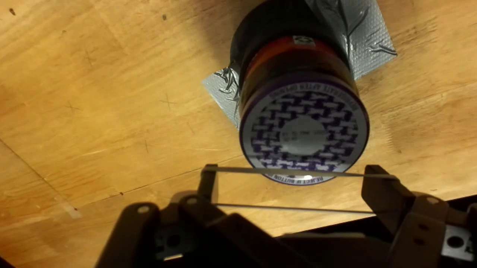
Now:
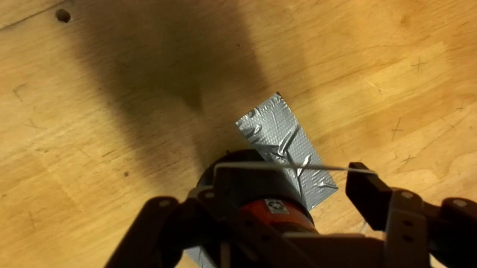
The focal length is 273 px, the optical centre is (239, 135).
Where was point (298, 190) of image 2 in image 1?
[345, 51]
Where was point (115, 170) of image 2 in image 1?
[153, 12]
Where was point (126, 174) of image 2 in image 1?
[164, 17]
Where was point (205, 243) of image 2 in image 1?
on the gripper
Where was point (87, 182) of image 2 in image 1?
[129, 24]
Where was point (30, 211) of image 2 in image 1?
[86, 49]
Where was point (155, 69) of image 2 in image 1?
out of view
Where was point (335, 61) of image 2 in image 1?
out of view
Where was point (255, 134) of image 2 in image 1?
out of view
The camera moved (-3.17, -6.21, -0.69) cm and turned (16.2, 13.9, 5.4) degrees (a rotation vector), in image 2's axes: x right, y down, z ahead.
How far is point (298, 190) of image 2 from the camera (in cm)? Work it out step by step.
Same point in image 1: (345, 51)
Lens distortion: small
Without the rotation = (345, 51) rotated by (-16.2, -13.9, -5.4) degrees = (267, 128)
Parallax in y = 128 - 190 = -62 px
Pixels from centre = 128 - 135 = -7 px
Depth = (focal length × move down - pixels from centre × move ahead) / parallax = (273 × (-6.21) - (-7) × (-0.69)) / (-62) = (-1695.33 - 4.83) / (-62) = -1700.16 / (-62) = 27.4 cm
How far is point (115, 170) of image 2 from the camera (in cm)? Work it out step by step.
Same point in image 1: (153, 12)
Lens distortion: small
Without the rotation = (153, 12) rotated by (-16.2, -13.9, -5.4) degrees = (75, 100)
Parallax in y = 100 - 170 = -70 px
Pixels from centre = 100 - 135 = -35 px
Depth = (focal length × move down - pixels from centre × move ahead) / parallax = (273 × (-6.21) - (-35) × (-0.69)) / (-70) = (-1695.33 - 24.15) / (-70) = -1719.48 / (-70) = 24.6 cm
